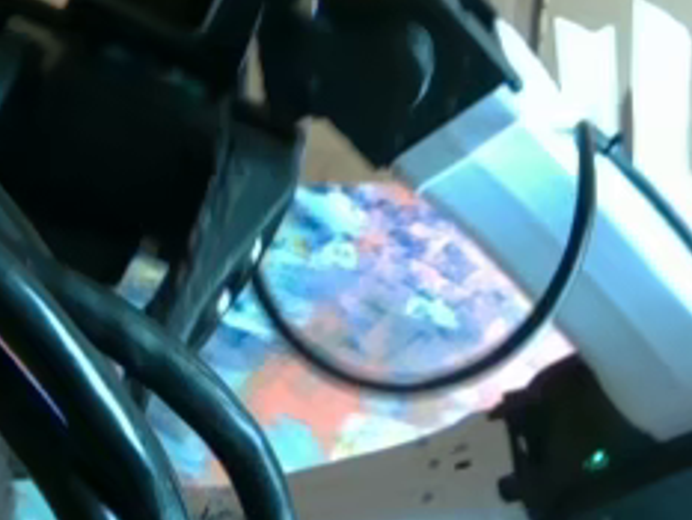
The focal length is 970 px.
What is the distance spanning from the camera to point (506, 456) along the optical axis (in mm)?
459

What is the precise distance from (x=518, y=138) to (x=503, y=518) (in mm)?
188

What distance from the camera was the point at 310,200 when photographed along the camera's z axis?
43.18 inches

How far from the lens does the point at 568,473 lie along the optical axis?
0.440m

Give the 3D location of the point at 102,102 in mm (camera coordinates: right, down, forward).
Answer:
(-64, -42, 247)

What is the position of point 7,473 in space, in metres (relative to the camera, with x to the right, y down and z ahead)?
(-0.228, 0.145, 0.624)

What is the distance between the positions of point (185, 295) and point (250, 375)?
1034 mm

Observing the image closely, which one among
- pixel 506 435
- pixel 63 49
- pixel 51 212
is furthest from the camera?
pixel 506 435

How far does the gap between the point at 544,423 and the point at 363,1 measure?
0.760 feet

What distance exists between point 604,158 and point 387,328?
0.837 meters

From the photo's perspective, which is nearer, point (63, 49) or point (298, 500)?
point (63, 49)

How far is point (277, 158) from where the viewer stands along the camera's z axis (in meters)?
0.255

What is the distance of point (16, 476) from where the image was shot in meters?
0.640

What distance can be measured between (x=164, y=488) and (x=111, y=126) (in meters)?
0.184

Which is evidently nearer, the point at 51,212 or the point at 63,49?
the point at 63,49

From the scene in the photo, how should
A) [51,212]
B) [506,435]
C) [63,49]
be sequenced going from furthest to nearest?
[506,435] > [51,212] > [63,49]

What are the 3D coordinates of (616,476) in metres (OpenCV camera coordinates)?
(0.110, 0.090, 0.431)

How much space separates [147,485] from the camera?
0.266 ft

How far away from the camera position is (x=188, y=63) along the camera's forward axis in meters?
0.255

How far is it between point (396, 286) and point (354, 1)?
88.3 cm

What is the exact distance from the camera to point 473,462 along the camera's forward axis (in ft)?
1.521

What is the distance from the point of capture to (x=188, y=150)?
0.255m
